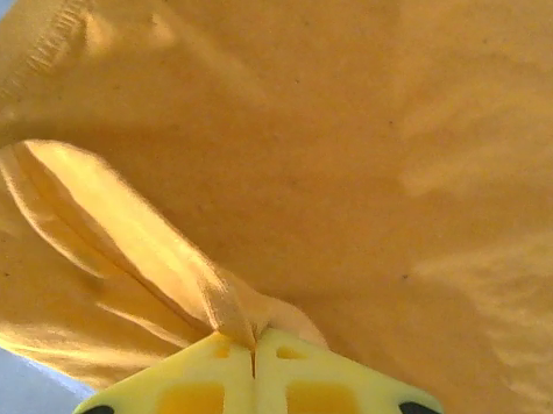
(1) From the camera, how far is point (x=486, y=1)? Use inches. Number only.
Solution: 9.4
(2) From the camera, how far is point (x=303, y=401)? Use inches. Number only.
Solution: 3.0
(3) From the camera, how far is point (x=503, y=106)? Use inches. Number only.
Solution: 10.0
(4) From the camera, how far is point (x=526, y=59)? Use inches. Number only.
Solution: 9.9
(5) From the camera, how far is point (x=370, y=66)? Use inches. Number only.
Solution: 9.1
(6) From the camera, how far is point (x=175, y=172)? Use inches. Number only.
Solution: 8.5
